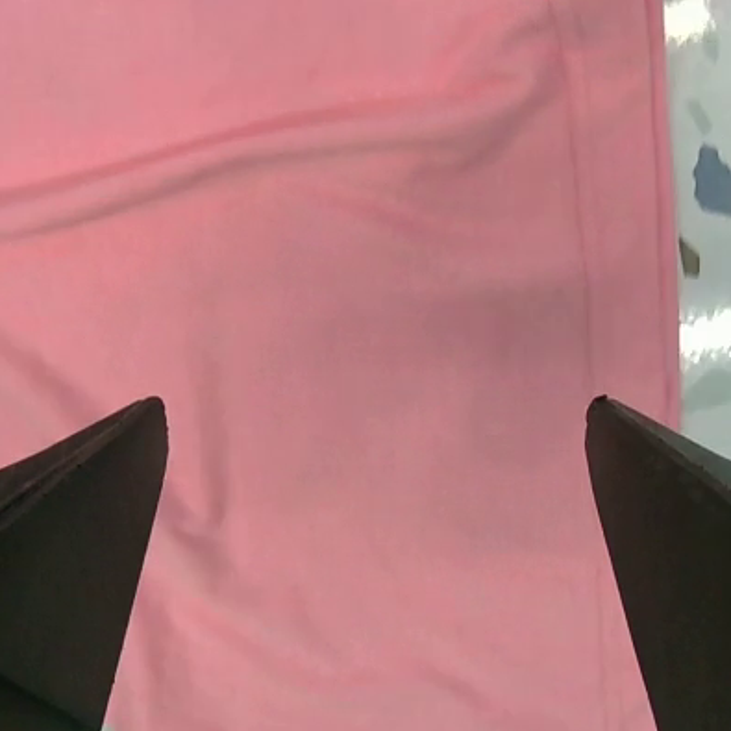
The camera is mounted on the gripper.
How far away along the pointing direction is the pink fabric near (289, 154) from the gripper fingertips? 11.0 centimeters.
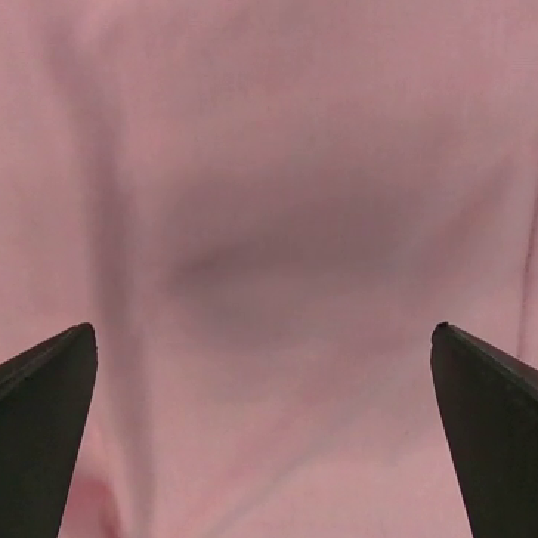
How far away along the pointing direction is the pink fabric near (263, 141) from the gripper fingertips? 4.7 centimeters.
